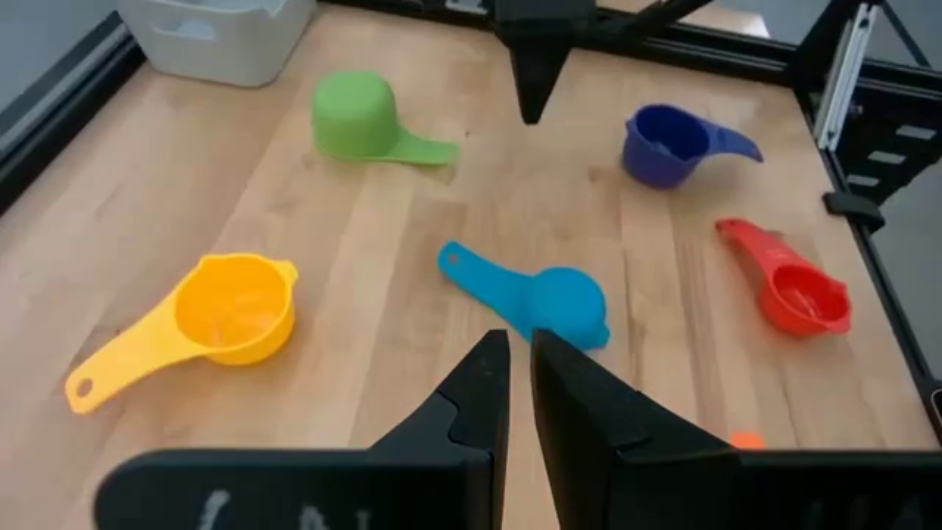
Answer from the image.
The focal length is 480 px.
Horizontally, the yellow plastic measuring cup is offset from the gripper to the left.
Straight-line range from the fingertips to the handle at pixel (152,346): 0.265 m.
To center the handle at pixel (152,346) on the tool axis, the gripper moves 0.202 m to the left and 0.083 m down.
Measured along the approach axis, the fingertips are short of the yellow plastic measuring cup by 0.201 m.
